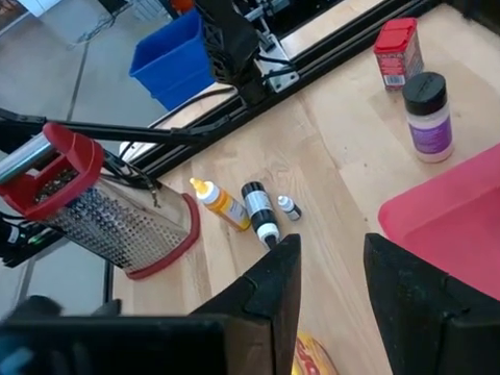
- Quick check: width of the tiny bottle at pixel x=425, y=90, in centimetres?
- About 4.5cm.
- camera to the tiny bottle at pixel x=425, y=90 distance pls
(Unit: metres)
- It's 0.350m away.
